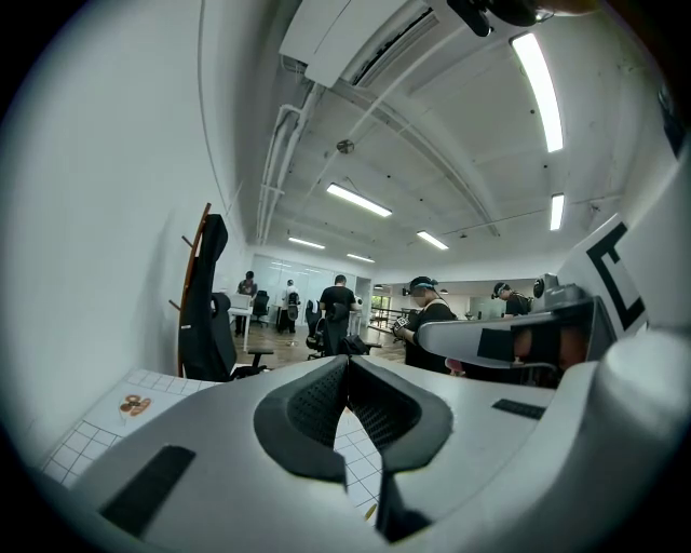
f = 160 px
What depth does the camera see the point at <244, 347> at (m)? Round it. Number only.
2.55
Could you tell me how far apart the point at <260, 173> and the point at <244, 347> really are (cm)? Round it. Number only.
334
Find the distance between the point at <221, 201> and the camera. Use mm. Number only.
1518
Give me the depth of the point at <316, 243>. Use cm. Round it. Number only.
513
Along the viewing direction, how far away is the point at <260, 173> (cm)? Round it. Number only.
268
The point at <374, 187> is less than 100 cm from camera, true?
Nope.
